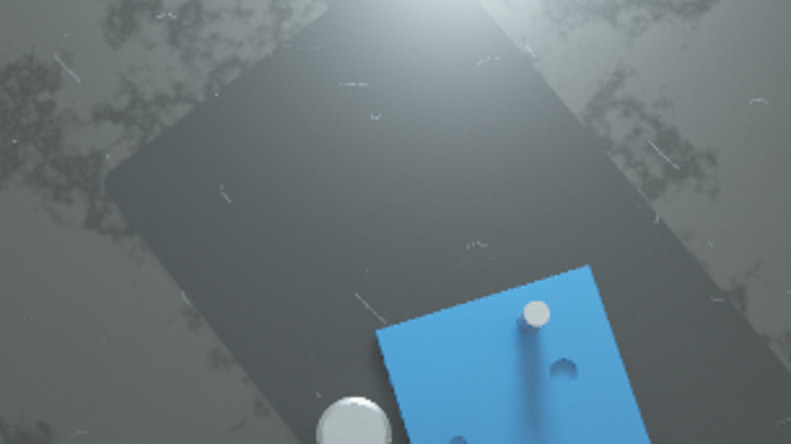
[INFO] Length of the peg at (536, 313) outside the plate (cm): 4.5
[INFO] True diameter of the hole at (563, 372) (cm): 2.3
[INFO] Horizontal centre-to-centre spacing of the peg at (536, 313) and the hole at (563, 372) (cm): 5.0
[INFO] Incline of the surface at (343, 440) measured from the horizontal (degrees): 0
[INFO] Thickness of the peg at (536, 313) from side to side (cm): 2.0
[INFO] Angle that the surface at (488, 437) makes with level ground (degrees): 0
